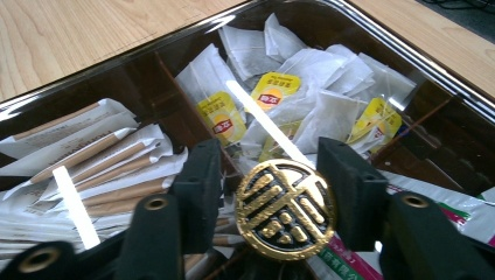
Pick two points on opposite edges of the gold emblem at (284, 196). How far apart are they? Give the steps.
Real size ≈ 2.9 cm
Edges: (284, 159), (284, 259)
Size in pixels = 259 - 159 = 100 px
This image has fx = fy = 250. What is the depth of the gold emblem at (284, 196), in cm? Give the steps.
Distance from the camera = focal length · real size / size in pixels = 250 · 2.9 / 100 = 7.2 cm
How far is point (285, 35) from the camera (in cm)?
18.5
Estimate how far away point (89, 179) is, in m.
0.133
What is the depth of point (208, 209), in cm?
7.3
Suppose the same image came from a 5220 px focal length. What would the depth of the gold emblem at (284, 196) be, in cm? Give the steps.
Distance from the camera = focal length · real size / size in pixels = 5220 · 2.9 / 100 = 151.4 cm
